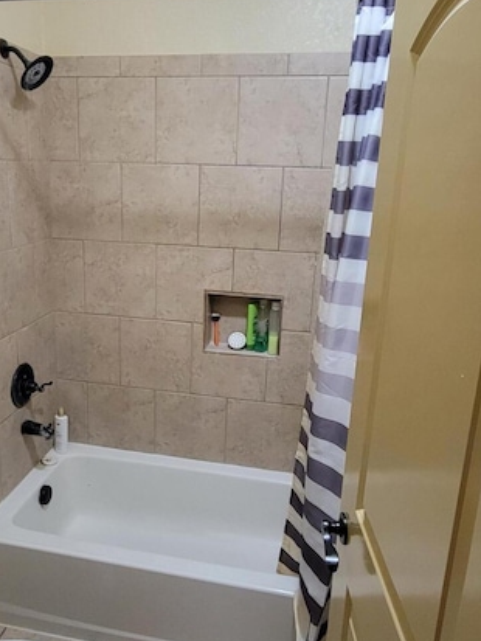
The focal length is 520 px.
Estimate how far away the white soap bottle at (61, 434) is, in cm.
232.0
